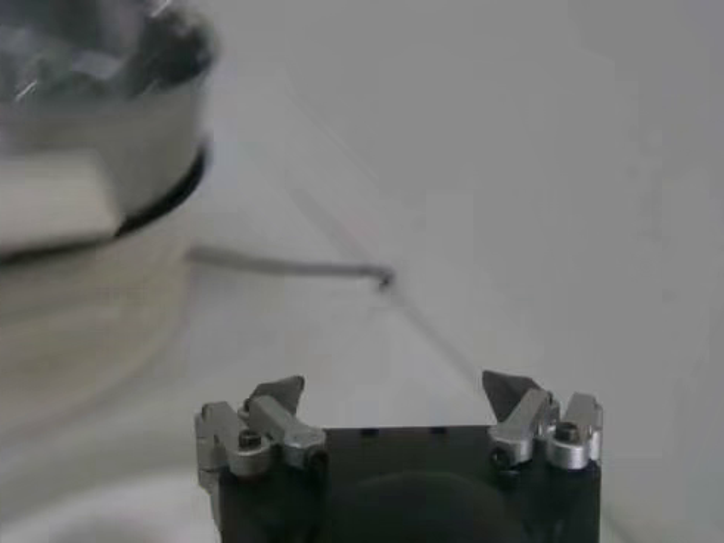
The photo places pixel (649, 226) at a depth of 34.6 cm.
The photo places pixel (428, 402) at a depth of 42.6 cm.
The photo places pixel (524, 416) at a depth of 16.3 cm.
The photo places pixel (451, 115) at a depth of 44.9 cm.
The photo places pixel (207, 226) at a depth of 52.8 cm.
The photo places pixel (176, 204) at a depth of 29.5 cm.
